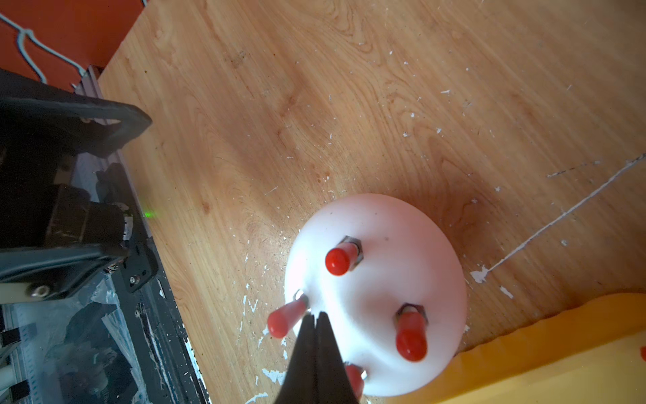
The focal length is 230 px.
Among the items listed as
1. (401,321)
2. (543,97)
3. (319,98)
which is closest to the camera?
(401,321)

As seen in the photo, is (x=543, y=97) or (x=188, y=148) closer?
(x=543, y=97)

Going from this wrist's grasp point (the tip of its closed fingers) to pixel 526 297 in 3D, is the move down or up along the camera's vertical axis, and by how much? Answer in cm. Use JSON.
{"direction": "down", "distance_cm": 2.3}

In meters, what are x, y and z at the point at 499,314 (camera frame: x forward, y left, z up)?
(0.183, -0.149, -0.089)

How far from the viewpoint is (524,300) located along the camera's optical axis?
0.177 metres

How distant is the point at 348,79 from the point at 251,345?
30.6 cm

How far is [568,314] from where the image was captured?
0.519 ft

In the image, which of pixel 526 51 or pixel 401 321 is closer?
pixel 401 321

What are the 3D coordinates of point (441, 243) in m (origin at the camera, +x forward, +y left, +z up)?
(0.121, -0.067, -0.023)

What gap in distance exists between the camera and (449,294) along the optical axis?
0.367 feet

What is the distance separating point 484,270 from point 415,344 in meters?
0.149

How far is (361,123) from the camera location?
9.14 inches

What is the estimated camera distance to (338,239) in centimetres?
12.5

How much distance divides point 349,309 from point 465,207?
0.149 meters

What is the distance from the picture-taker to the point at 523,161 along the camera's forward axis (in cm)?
18.1

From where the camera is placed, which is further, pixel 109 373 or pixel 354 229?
pixel 109 373

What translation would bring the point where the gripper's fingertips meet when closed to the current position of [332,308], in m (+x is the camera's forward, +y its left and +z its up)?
(0.016, -0.007, -0.001)

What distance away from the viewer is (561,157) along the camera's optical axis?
172mm

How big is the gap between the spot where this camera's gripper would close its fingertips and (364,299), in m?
0.026

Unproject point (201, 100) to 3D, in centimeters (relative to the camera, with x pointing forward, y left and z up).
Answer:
(32.2, 16.3, 12.8)

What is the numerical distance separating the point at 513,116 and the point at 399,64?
0.106 metres

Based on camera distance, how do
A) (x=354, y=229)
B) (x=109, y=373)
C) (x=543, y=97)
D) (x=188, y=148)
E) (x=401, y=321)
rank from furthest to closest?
(x=109, y=373)
(x=188, y=148)
(x=543, y=97)
(x=354, y=229)
(x=401, y=321)

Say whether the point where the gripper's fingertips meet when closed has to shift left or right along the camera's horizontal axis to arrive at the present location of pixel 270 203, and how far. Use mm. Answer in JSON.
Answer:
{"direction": "left", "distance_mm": 55}

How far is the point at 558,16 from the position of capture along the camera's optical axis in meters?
0.177

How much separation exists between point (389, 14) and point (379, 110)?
0.090 meters

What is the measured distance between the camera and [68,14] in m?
0.375

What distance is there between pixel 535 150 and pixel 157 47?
1.655ft
